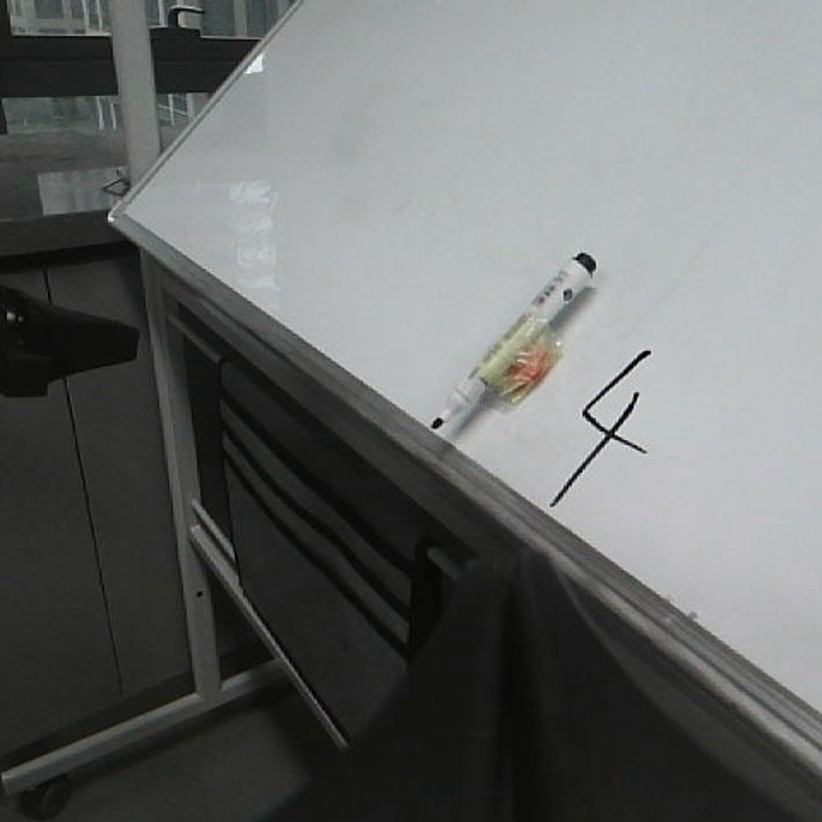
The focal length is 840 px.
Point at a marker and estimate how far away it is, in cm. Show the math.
Position in the image: (574, 278)
Edges: (438, 428), (591, 257)
Span in pixels = sqrt((591 - 438)^2 + (428 - 257)^2) = 229 px
Actual span: about 13.3 cm
Distance from the camera = focal length * actual span / span in pixels = 840 * 13.3 / 229 = 48.8 cm
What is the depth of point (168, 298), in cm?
97.8
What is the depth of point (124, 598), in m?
1.192
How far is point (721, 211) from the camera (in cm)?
46.1
